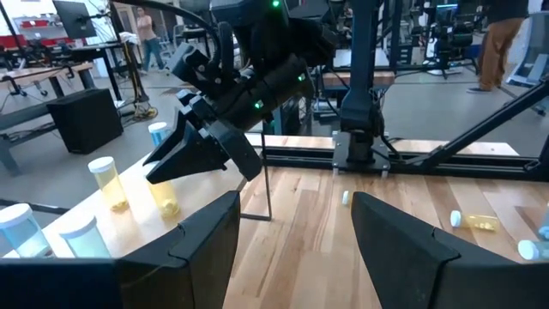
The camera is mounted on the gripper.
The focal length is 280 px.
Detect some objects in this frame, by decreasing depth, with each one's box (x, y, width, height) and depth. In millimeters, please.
- computer monitor: [53, 0, 44, 39], 3281 mm
- black box: [47, 88, 77, 66], 2747 mm
- clear blue bottle: [148, 122, 22, 25], 411 mm
- clear blue bottle: [0, 203, 55, 55], 240 mm
- clear blue bottle: [57, 214, 54, 44], 218 mm

